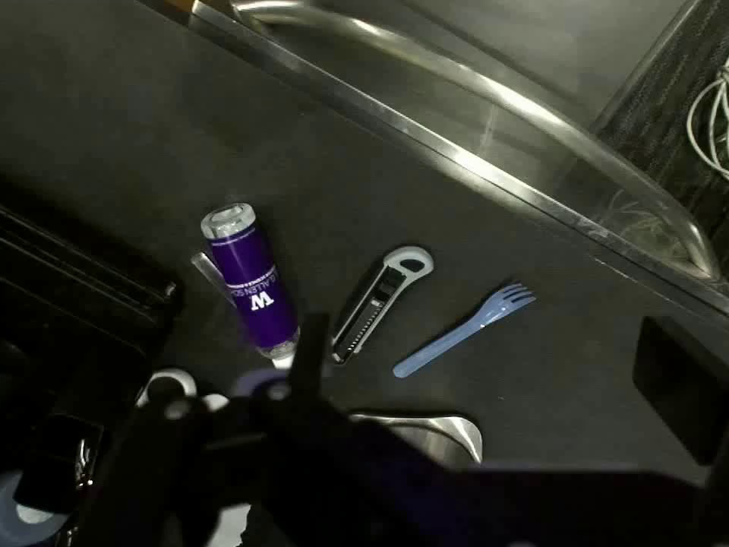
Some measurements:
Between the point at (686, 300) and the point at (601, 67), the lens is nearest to the point at (686, 300).
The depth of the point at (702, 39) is 1.225 m.
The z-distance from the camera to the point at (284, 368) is 0.651 m.
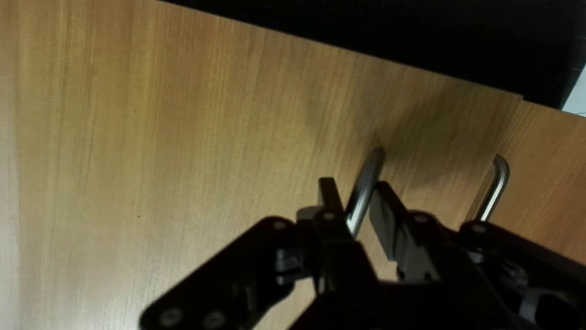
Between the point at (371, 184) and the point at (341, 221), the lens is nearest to the point at (341, 221).
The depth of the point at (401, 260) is 0.130 m.
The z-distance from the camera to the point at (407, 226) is 0.122 m.
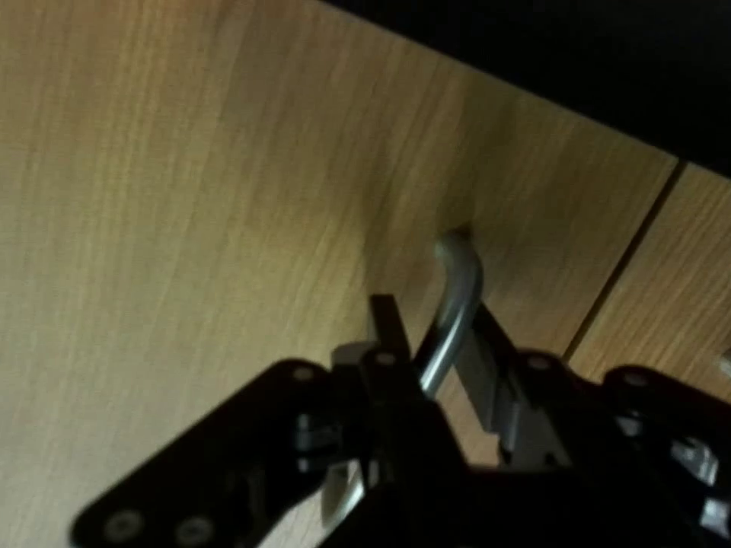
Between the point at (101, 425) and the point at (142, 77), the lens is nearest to the point at (142, 77).
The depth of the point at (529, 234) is 0.175 m.
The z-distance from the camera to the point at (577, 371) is 0.191 m.
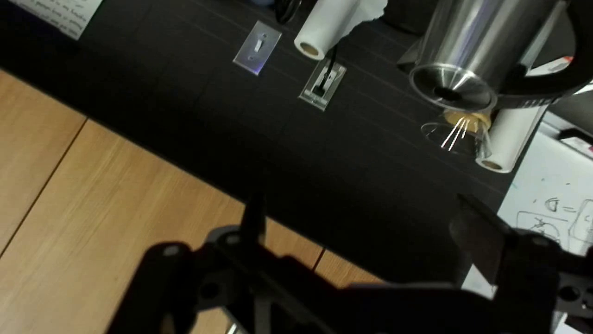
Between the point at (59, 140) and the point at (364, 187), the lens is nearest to the point at (59, 140).
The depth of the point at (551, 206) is 0.885 m.
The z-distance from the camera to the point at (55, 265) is 0.396 m.
